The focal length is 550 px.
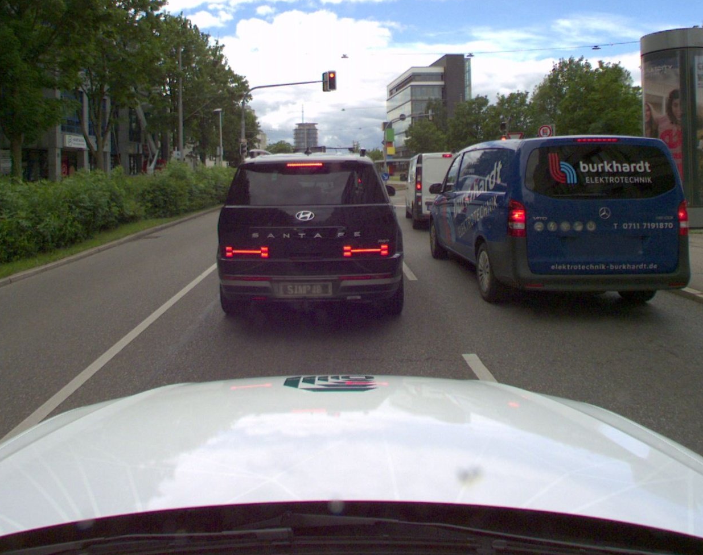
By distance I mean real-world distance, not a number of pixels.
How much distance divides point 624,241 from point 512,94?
57583 millimetres

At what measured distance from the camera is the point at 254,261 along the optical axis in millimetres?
5080

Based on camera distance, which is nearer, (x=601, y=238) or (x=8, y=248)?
(x=601, y=238)

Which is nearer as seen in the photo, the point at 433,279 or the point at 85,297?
the point at 85,297

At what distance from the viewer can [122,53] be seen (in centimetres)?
2411

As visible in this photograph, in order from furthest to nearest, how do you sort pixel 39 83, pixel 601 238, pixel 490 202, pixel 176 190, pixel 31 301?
pixel 39 83
pixel 176 190
pixel 31 301
pixel 490 202
pixel 601 238

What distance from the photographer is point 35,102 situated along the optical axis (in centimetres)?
1768

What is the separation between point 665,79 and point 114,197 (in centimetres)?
1426

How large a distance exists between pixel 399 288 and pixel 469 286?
1.97 metres

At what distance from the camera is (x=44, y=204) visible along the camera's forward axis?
412 inches

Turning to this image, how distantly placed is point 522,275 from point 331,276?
6.37 feet

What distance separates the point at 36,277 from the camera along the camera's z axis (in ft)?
28.8

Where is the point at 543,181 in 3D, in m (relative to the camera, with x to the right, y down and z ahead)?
(1.92, -0.96, 5.57)

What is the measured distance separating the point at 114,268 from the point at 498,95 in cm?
5666

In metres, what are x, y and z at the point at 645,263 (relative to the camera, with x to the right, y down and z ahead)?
(2.90, -0.17, 5.74)

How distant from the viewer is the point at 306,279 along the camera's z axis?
499 centimetres

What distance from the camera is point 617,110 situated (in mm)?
43670

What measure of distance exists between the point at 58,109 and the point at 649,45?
1893 cm

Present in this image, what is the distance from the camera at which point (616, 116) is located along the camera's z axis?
1776 inches

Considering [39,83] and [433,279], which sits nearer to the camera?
[433,279]

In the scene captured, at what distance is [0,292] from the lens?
25.2ft

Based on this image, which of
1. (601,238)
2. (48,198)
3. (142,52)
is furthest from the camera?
(142,52)

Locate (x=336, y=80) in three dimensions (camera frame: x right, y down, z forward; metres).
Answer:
(-0.76, -9.79, 26.64)
